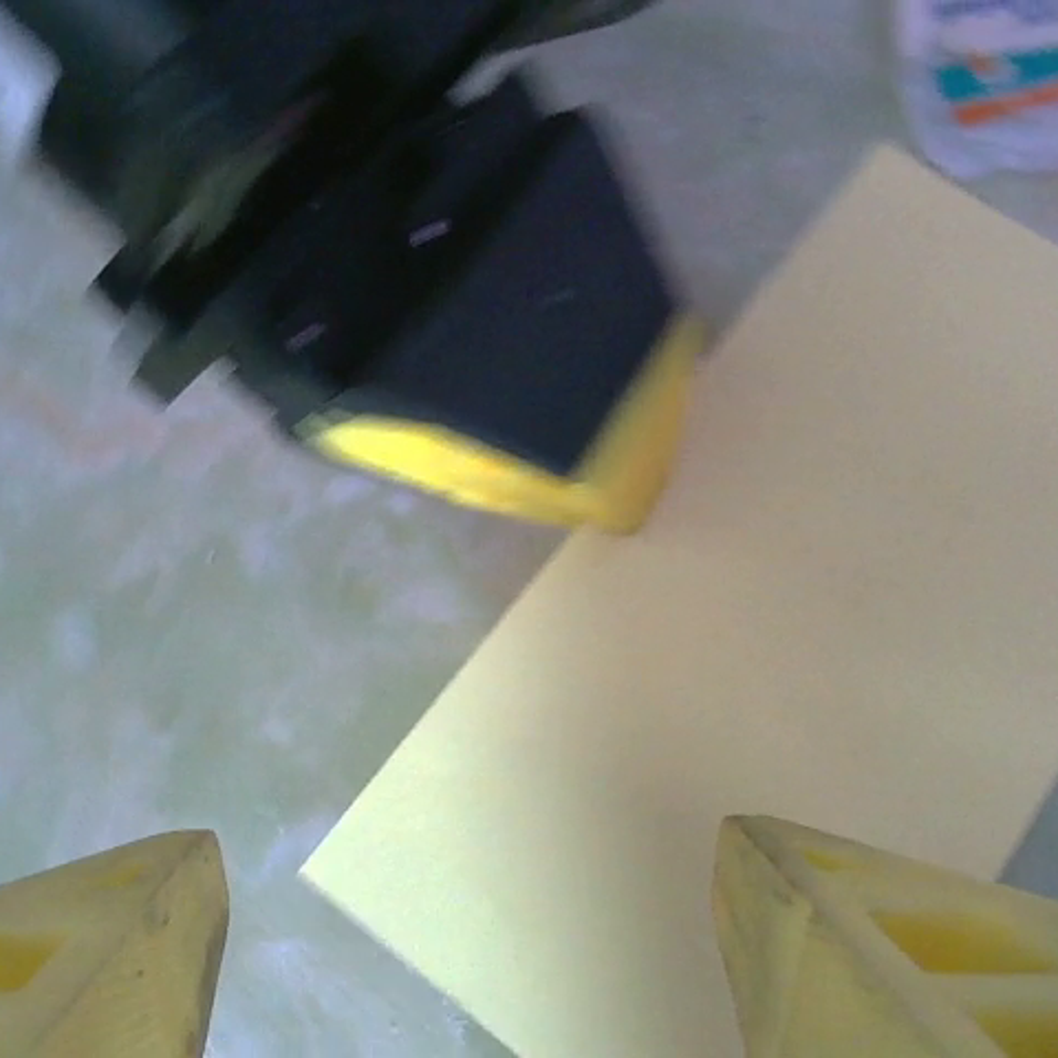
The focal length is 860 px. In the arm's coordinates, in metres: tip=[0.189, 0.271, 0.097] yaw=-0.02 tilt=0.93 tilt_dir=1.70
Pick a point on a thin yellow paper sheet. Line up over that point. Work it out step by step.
Thin yellow paper sheet: pixel (860, 633)
Where the gripper would land: (542, 903)
Offset right in the image ≈ 0.063 m
Offset up in the image ≈ 0.046 m
Image right, in the arm's axes = (cos(yaw), sin(yaw)) = (cos(-0.02), sin(-0.02)) = (1.000, -0.020)
Image up, in the arm's axes = (-sin(yaw), cos(yaw)) = (0.020, 1.000)
Move = offset right × image right + offset up × image up = 0.063 × (1.000, -0.020) + 0.046 × (0.020, 1.000) = (0.064, 0.045) m
Target = tip + move = (0.189, 0.271) + (0.064, 0.045) = (0.253, 0.316) m
Length of the move = √(0.064² + 0.045²) = 0.078 m
Already lined up (within 0.02 m)? 0.078 ≥ 0.02, so no
